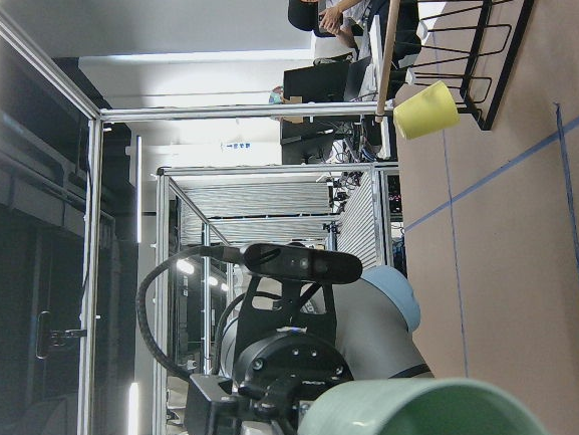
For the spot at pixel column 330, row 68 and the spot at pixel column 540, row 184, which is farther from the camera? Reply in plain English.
I'd go with the spot at pixel column 330, row 68.
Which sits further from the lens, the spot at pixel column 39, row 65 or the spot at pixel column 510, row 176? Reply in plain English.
the spot at pixel column 39, row 65
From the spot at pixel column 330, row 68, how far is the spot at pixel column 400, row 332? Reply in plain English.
~2027 millimetres
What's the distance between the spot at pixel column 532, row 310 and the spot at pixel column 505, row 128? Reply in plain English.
They're about 283 millimetres apart.
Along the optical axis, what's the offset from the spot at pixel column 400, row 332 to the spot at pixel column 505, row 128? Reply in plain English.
It's 342 millimetres deeper.
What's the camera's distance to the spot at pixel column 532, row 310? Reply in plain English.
669 millimetres, roughly.
